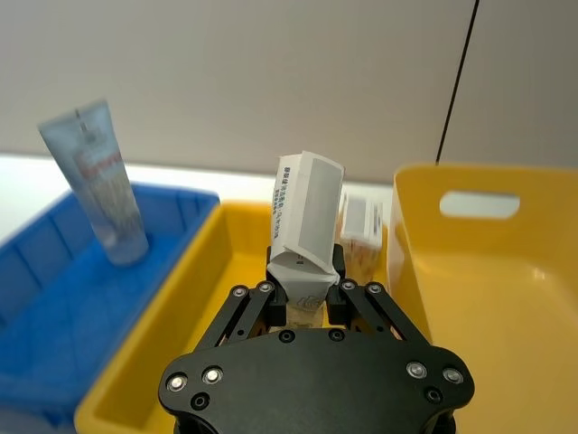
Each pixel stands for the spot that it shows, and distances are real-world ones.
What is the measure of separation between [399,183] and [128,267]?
31.0 cm

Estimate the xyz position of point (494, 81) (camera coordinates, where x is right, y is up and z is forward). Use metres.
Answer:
(0.256, 0.169, 0.441)

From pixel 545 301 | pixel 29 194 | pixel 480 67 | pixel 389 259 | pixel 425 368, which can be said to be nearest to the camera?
pixel 425 368

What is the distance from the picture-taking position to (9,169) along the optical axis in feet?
1.973

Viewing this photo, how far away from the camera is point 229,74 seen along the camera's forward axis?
49.2cm

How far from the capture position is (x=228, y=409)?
9.7cm

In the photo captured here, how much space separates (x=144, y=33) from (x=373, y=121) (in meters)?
0.335

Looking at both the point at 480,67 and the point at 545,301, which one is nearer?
the point at 545,301

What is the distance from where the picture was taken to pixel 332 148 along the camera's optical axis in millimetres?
533

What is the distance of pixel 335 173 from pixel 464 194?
1.423 ft

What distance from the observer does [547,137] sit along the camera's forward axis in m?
0.469

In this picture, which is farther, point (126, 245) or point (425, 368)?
point (126, 245)

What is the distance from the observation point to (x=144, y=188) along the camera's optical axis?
412 mm

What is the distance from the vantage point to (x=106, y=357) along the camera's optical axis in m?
0.241

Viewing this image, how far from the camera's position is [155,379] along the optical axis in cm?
27.6

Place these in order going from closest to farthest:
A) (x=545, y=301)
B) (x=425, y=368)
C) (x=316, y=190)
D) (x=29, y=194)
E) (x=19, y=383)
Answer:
(x=425, y=368) < (x=316, y=190) < (x=19, y=383) < (x=545, y=301) < (x=29, y=194)

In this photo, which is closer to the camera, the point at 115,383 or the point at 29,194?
the point at 115,383

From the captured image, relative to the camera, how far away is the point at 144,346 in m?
0.256

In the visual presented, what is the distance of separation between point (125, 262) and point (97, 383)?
0.635ft

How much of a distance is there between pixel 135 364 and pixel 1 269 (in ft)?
0.620

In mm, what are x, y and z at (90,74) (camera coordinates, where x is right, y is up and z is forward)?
(-296, 212, 525)

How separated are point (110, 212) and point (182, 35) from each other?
26.4cm

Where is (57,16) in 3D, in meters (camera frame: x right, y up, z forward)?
(-0.317, 0.274, 0.481)
